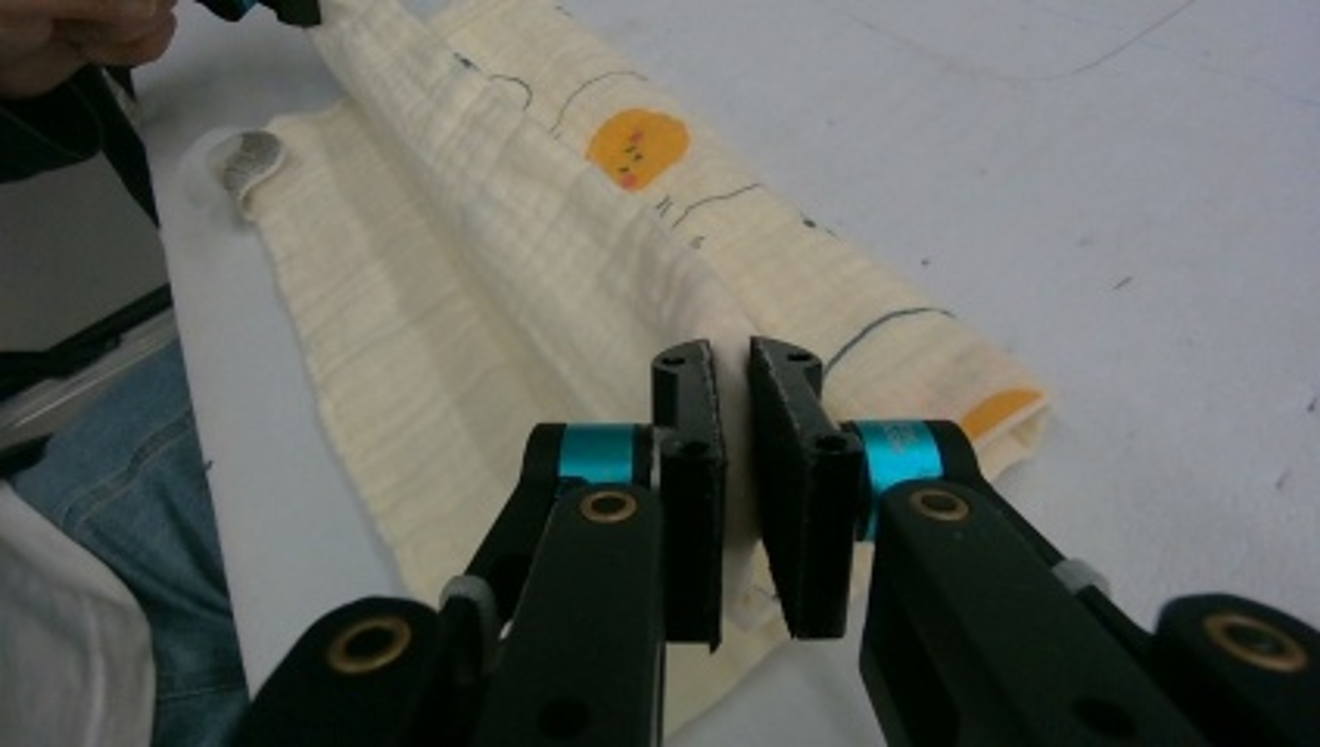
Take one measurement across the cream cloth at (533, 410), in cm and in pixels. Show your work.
Physical size ≈ 13.6 cm
Edges: (405, 577), (729, 159)
Size in the image = sqrt((729 - 405)^2 + (577 - 159)^2) = 529 px
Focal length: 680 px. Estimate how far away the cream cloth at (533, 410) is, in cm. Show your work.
Depth = focal length * physical size / size in the image = 680 * 13.6 / 529 = 17.5 cm
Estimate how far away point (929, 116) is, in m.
0.200
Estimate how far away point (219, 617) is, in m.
0.280
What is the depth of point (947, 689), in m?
0.057
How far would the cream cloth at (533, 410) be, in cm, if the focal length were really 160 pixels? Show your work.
Depth = focal length * physical size / size in the image = 160 * 13.6 / 529 = 4.1 cm
